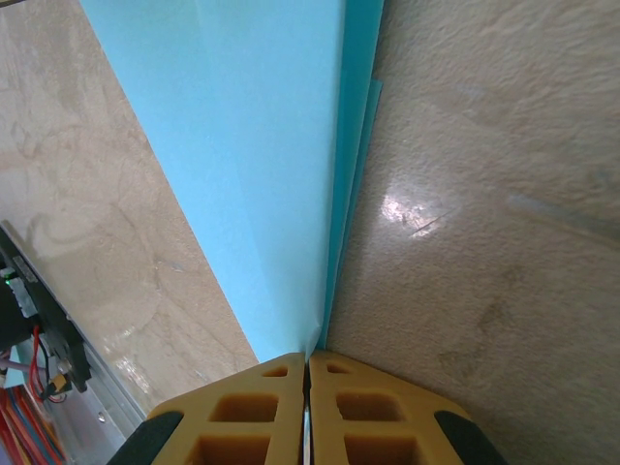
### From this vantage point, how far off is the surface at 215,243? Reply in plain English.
It's about 105 mm away.

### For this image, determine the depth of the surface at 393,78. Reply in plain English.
Somewhere near 56 mm.

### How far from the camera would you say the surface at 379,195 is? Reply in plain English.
Close to 65 mm.

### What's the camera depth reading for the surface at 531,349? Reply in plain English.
56 mm.

